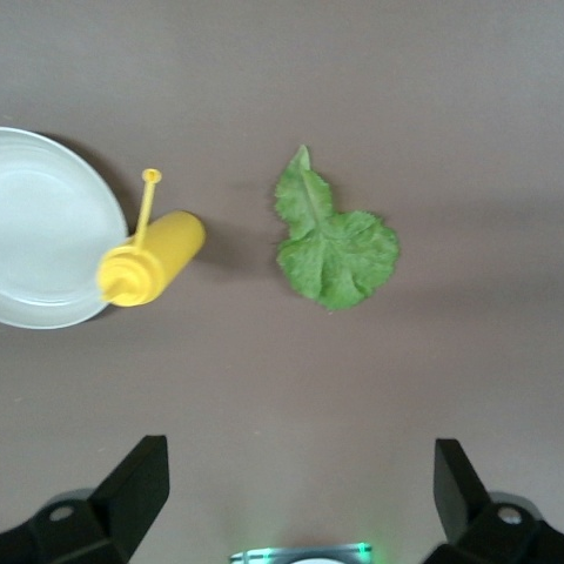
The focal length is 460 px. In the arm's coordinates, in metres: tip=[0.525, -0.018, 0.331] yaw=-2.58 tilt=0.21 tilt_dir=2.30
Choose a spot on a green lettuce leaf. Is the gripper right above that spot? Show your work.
Green lettuce leaf: at (336, 257)
Going straight down, the gripper lands at: (310, 245)
Gap right in the image ~ 0.026 m
Gap up in the image ~ -0.014 m
Image right, in the arm's axes = (cos(yaw), sin(yaw)) = (cos(-2.58), sin(-2.58)) = (-0.846, -0.533)
Image up, in the arm's axes = (-sin(yaw), cos(yaw)) = (0.533, -0.846)
Move = gap right * image right + gap up * image up = 0.026 * (-0.846, -0.533) + (-0.014) * (0.533, -0.846) = (-0.029, -0.002) m
New position = tip + move = (0.525, -0.018) + (-0.029, -0.002) = (0.496, -0.020) m
Distance to move = sqrt((-0.029)**2 + (-0.002)**2) = 0.029 m
Lined up (within 0.02 m)? 0.029 >= 0.02, so no
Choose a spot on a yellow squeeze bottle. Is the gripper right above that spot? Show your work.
Yellow squeeze bottle: at (135, 270)
Going straight down, the gripper lands at: (310, 245)
Gap right in the image ~ -0.122 m
Gap up in the image ~ 0.018 m (measured parallel to the ground, though from here the point appears below the landing spot)
Image right, in the arm's axes = (cos(yaw), sin(yaw)) = (cos(-2.58), sin(-2.58)) = (-0.846, -0.533)
Image up, in the arm's axes = (-sin(yaw), cos(yaw)) = (0.533, -0.846)
Move = gap right * image right + gap up * image up = -0.122 * (-0.846, -0.533) + 0.018 * (0.533, -0.846) = (0.113, 0.050) m
New position = tip + move = (0.525, -0.018) + (0.113, 0.050) = (0.638, 0.032) m
Distance to move = sqrt(0.113**2 + 0.050**2) = 0.124 m
Lined up (within 0.02 m)? 0.124 >= 0.02, so no
